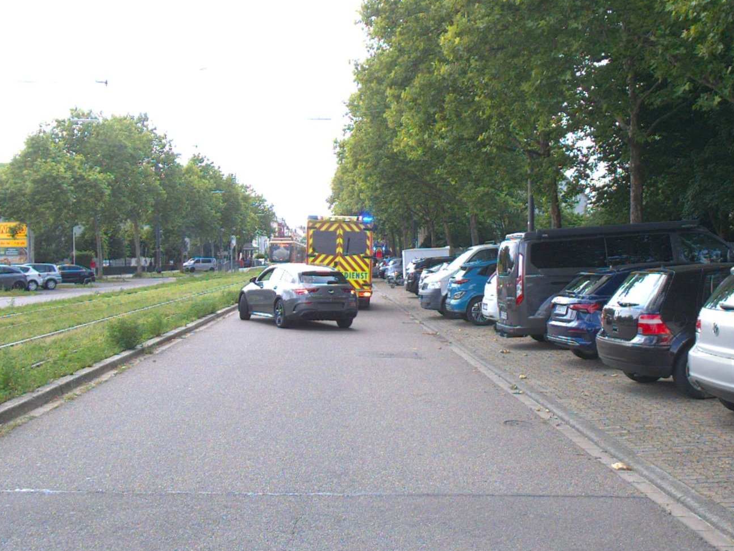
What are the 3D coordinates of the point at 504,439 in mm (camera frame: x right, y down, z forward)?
(1237, 1407, 8238)

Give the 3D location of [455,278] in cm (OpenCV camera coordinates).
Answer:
(223, 7, 2306)

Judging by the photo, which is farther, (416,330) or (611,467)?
(416,330)

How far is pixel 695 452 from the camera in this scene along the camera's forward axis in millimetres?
7417

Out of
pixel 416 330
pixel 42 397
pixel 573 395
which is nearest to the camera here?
pixel 42 397

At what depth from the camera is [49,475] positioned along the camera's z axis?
264 inches

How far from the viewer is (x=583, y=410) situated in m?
9.53

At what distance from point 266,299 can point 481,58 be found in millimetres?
8124

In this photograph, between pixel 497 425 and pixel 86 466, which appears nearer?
pixel 86 466

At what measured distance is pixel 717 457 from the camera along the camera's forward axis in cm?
728

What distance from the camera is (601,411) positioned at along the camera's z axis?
31.0 ft

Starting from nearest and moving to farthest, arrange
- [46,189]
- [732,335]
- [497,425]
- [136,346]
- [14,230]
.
1. [732,335]
2. [497,425]
3. [136,346]
4. [46,189]
5. [14,230]

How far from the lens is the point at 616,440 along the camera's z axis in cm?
807

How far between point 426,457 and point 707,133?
94.3 ft

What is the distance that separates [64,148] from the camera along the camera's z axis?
71.7 meters

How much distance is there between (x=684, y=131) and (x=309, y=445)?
105 feet

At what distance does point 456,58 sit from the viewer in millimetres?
18294

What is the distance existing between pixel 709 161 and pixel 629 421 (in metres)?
23.0

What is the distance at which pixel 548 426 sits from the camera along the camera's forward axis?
29.2 ft

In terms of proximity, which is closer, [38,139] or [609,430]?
[609,430]

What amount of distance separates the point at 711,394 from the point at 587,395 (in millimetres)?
1976

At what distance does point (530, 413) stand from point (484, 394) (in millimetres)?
1455

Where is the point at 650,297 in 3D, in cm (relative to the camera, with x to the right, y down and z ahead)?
(359, 26, 1154)
